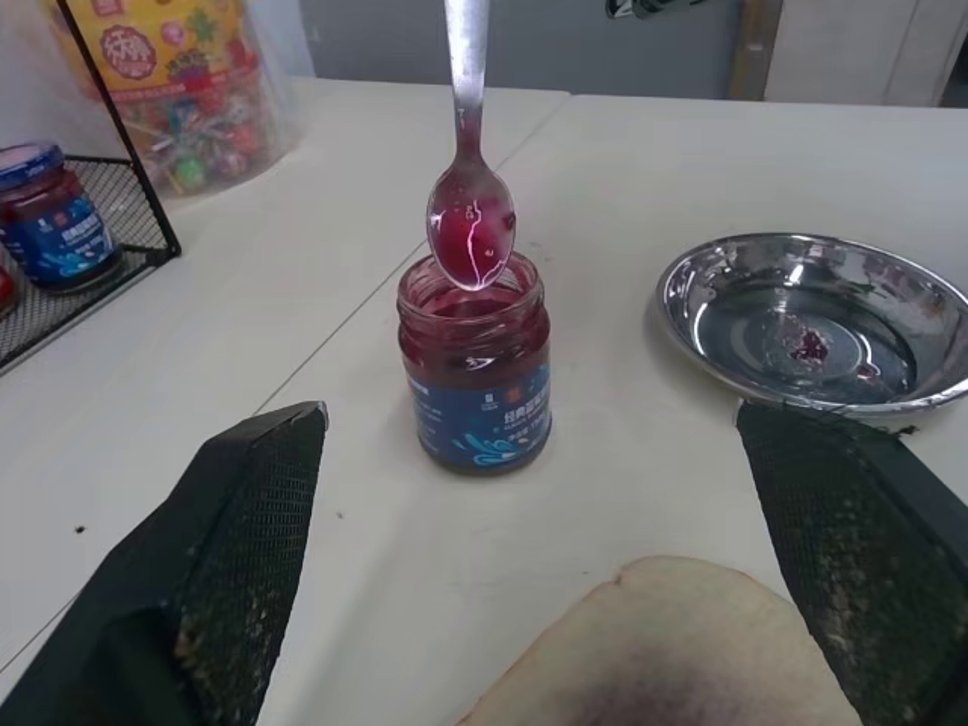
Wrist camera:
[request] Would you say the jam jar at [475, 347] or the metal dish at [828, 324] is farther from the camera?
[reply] The metal dish
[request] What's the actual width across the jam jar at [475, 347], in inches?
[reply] 2.0 in
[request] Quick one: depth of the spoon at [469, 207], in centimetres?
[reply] 18.0 cm
